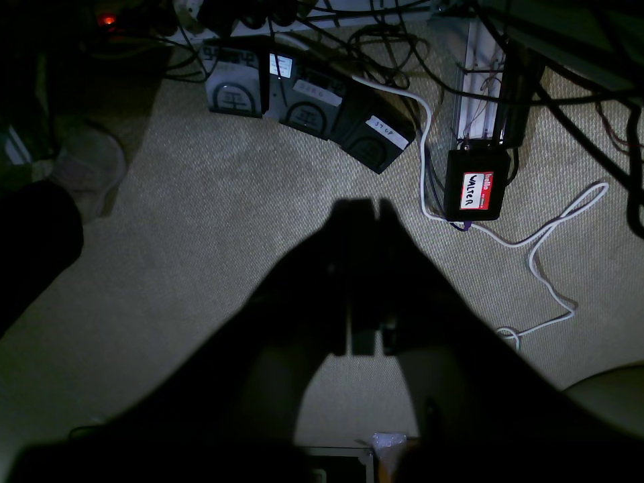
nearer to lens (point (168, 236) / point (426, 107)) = point (426, 107)
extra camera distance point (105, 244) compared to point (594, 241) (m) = 0.140
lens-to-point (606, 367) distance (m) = 0.906
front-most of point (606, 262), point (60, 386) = point (606, 262)
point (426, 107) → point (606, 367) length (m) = 0.877
